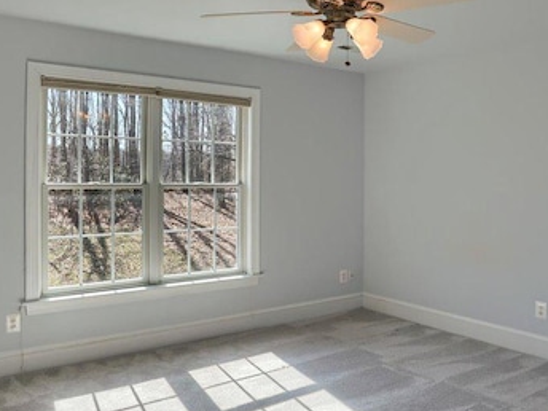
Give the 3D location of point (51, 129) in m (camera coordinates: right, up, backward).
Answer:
(-1.58, 0.55, -4.04)

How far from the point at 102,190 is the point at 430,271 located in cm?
288

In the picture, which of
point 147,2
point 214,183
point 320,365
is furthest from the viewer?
point 214,183

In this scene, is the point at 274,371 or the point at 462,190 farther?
the point at 462,190

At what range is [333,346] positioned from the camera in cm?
440

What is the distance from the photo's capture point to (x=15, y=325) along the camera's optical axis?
3.88 metres

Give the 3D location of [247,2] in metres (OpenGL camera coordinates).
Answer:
(-0.15, 1.23, -3.30)

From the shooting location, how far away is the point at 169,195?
4.53 meters

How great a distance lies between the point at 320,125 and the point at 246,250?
1402mm

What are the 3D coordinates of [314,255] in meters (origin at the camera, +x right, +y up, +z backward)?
(0.40, -0.47, -5.28)

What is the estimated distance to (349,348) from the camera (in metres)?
4.36

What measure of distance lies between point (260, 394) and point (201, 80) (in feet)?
8.20

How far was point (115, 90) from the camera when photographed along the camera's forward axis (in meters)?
4.15

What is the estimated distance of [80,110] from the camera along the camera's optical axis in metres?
4.13

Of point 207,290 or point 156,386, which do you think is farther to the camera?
point 207,290

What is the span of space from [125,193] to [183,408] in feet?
5.75

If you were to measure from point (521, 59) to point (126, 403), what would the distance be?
367 centimetres

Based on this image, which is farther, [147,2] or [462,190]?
[462,190]

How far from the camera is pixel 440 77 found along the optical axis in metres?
4.74

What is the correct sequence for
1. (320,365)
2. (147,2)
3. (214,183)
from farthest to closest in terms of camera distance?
(214,183)
(320,365)
(147,2)

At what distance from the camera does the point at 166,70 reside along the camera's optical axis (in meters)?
4.39

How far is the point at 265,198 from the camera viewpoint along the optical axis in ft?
16.2

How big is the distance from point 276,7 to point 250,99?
1.44 m
